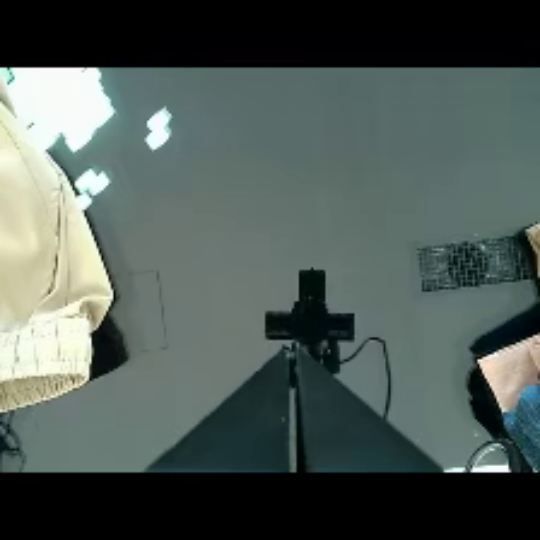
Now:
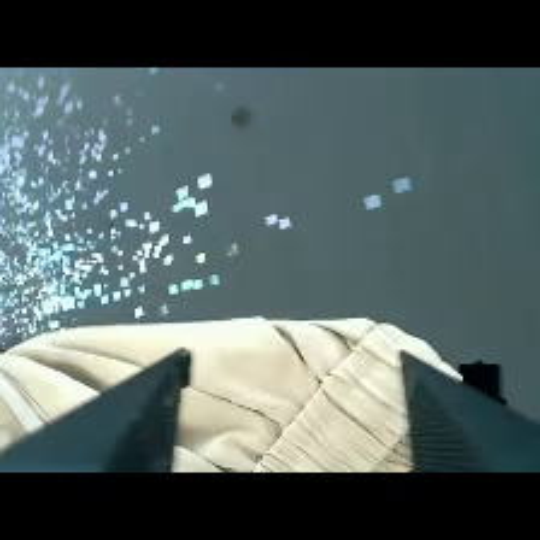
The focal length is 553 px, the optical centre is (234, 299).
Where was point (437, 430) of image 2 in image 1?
on the gripper
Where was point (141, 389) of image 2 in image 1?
on the gripper
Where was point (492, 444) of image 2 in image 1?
on the gripper
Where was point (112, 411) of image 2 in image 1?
on the gripper
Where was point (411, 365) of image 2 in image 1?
on the gripper
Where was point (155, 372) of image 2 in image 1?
on the gripper
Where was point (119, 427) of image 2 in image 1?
on the gripper
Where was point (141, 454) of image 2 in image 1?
on the gripper
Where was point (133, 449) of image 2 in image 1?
on the gripper
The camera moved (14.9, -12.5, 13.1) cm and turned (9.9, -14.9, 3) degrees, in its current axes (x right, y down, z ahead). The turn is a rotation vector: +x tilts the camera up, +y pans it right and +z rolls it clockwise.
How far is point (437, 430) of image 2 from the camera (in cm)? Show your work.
In image 1: it moves with the camera, so can't triangulate
Estimated depth ≈ 13.4 cm
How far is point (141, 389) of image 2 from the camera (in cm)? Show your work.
In image 1: it moves with the camera, so can't triangulate
Estimated depth ≈ 13.4 cm
